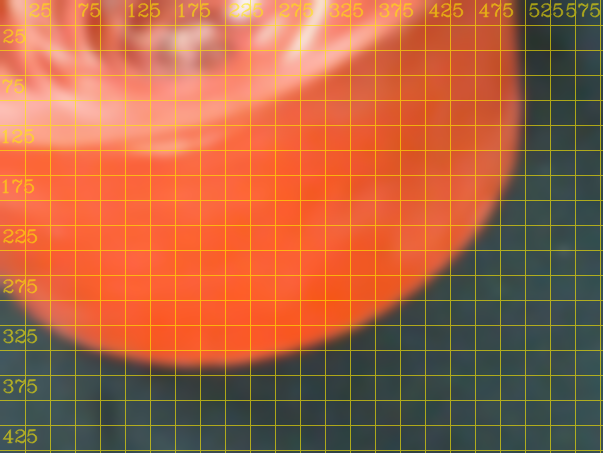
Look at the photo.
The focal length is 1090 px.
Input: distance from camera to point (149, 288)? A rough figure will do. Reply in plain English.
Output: Its depth is about 14 cm.
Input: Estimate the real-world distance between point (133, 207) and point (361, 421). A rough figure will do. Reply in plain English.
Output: Roughly 4 cm.
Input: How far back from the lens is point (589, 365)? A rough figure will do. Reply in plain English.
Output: It's about 15 cm away.
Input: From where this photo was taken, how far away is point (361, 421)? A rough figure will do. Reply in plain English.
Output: The camera is 15 cm from point (361, 421).
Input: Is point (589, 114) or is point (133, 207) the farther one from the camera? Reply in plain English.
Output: Point (589, 114) is the farther one.
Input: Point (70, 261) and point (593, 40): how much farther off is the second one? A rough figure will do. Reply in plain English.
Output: Roughly 4 cm farther from the camera.
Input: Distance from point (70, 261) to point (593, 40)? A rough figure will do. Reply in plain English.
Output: That's roughly 10 cm.
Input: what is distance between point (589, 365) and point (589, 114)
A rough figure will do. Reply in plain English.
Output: About 4 cm.
